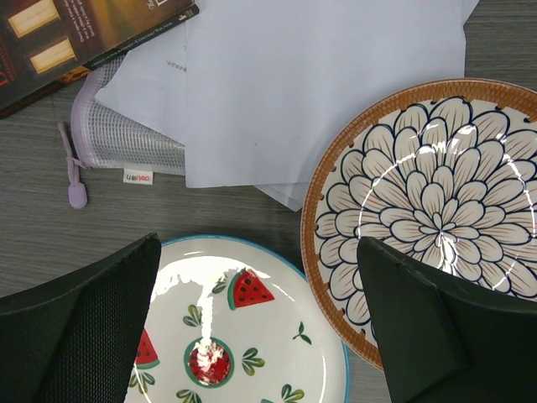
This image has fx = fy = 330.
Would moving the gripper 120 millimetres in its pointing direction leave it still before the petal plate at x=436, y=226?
No
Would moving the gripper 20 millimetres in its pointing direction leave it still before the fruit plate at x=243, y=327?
No
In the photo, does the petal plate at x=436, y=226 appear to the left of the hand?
No
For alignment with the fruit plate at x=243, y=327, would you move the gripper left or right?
left
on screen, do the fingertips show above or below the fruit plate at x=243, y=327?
Above
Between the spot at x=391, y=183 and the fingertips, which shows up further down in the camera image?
The fingertips
